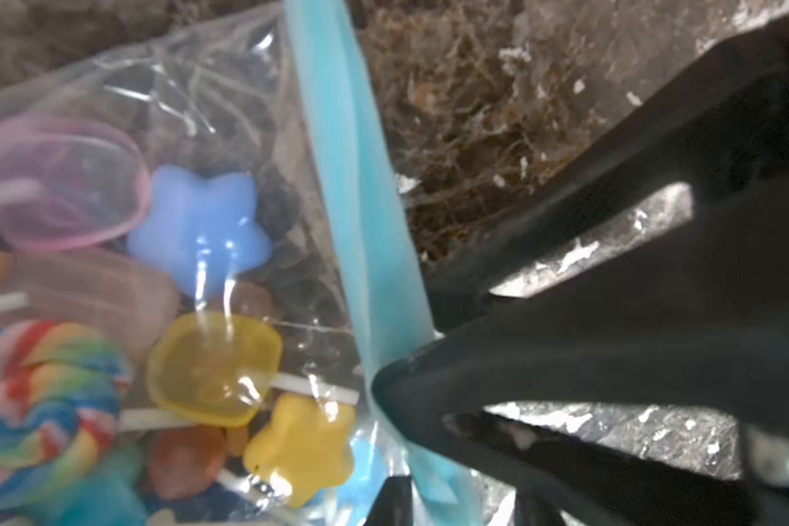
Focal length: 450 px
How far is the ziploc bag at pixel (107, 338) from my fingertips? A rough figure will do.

~72 millimetres

